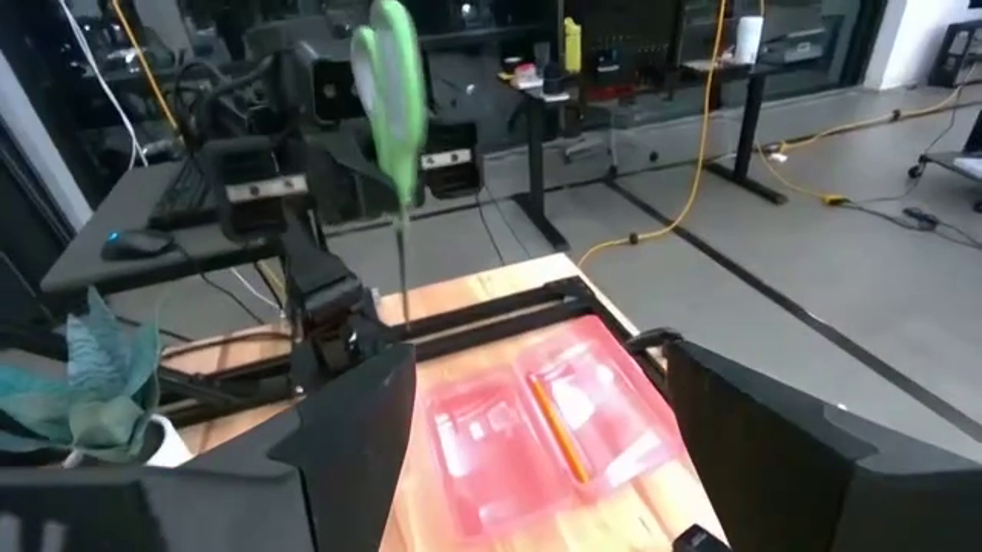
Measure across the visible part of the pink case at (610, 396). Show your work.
Real size ~ 12.4 cm
Endpoints: (560, 422), (647, 378)
Apparent size = sqrt((647 - 560)**2 + (422 - 378)**2) = 97 px
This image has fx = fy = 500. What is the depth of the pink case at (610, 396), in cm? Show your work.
Distance from the camera = focal length * real size / apparent size = 500 * 12.4 / 97 = 63.9 cm
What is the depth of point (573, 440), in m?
0.56
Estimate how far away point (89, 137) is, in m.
3.09
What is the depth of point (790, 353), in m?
1.90
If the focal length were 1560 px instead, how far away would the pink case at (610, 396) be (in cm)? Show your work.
Distance from the camera = focal length * real size / apparent size = 1560 * 12.4 / 97 = 199.4 cm
